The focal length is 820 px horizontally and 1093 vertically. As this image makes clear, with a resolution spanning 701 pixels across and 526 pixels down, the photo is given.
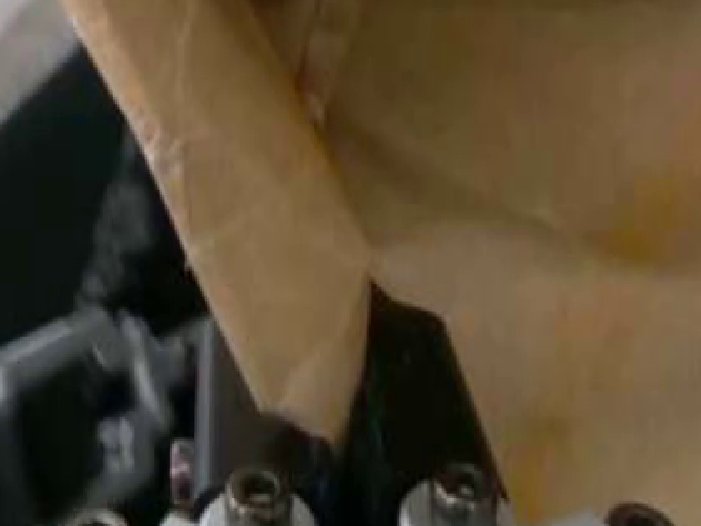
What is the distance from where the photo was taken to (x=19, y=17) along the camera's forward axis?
499 mm

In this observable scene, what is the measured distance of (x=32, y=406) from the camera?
0.201 m

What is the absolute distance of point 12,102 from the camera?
1.721 ft

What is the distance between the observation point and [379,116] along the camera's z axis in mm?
158

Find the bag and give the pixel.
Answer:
(503, 114)

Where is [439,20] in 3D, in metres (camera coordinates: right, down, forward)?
(0.016, -0.034, 0.157)

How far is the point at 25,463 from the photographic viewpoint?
19.8 centimetres

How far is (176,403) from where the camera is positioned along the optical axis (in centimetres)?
23.7

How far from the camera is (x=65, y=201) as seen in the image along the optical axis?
1.825 ft

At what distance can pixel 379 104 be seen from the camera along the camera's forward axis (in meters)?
0.158
